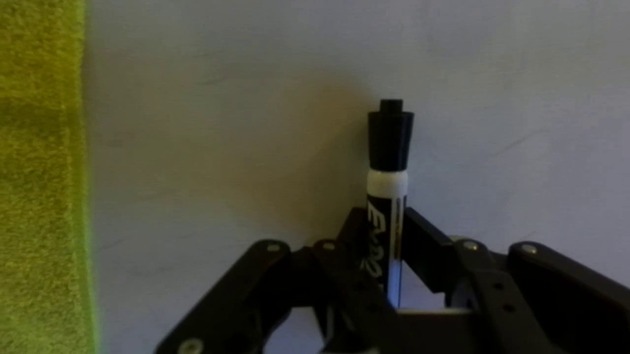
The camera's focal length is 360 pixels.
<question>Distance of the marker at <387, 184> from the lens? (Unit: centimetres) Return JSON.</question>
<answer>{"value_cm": 14.4}</answer>
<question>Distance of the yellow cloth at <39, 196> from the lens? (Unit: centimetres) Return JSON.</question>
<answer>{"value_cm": 15.6}</answer>
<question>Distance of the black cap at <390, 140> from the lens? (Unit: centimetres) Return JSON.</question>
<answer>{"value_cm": 14.0}</answer>
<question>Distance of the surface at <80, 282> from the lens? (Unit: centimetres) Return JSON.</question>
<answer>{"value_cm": 16.8}</answer>
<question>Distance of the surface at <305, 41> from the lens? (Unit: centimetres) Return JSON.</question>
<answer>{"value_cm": 14.7}</answer>
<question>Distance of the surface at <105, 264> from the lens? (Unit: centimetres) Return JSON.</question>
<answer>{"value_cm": 16.7}</answer>
